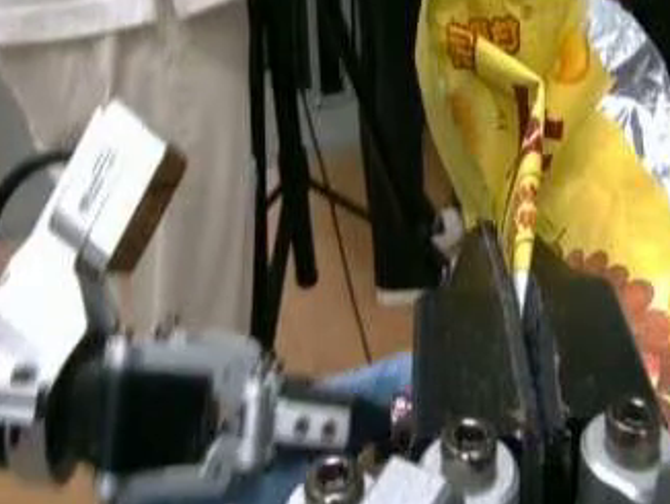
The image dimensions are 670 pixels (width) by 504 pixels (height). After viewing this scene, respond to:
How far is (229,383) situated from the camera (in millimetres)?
258

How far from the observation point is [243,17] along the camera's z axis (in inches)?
29.94

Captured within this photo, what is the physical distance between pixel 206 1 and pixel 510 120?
596 millimetres

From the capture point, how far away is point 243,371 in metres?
0.262

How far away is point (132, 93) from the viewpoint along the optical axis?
0.725 meters

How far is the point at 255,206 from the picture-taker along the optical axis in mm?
842

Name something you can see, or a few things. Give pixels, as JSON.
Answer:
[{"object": "wrapper", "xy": [603, 233]}]

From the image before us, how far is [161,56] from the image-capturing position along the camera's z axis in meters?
0.716

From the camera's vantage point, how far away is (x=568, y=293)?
4.48 inches

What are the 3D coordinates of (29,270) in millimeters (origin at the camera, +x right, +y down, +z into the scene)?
(-109, 5, 260)

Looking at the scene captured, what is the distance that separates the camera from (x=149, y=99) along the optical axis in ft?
2.391

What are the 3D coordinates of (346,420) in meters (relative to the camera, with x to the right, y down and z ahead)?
(0.005, 0.049, 0.258)

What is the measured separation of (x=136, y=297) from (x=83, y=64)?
0.670 ft

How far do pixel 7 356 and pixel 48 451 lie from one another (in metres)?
0.028

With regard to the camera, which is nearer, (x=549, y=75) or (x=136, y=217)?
(x=549, y=75)

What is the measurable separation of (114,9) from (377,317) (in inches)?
46.53

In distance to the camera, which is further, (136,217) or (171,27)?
(171,27)
